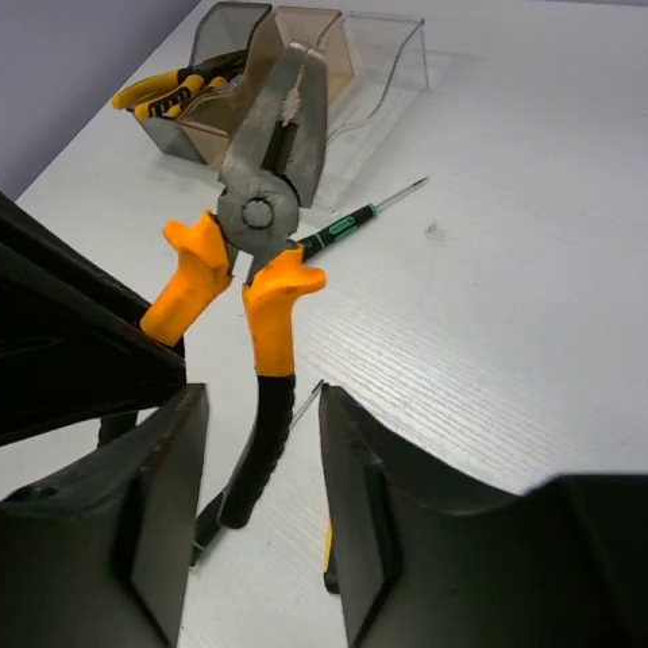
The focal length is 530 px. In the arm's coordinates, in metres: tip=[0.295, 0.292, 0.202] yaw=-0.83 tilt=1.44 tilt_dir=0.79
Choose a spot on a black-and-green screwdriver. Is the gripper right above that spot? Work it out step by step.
Black-and-green screwdriver: at (343, 226)
Where the gripper would land: (260, 396)
Gap right in the image ≈ -0.007 m (measured in the arm's xy plane; from this camera angle, the point appears right of the landing spot)
Gap up in the image ≈ 0.223 m
Image right, in the arm's axes = (cos(yaw), sin(yaw)) = (cos(-0.83), sin(-0.83)) = (0.675, -0.738)
Image up, in the arm's axes = (-sin(yaw), cos(yaw)) = (0.738, 0.675)
Move = gap right · image right + gap up · image up = -0.007 · (0.675, -0.738) + 0.223 · (0.738, 0.675) = (0.160, 0.156) m
Goal = tip + move = (0.295, 0.292) + (0.160, 0.156) = (0.455, 0.448) m
Distance to move = √(0.160² + 0.156²) = 0.223 m
Lined up (within 0.02 m)? 0.223 ≥ 0.02, so no
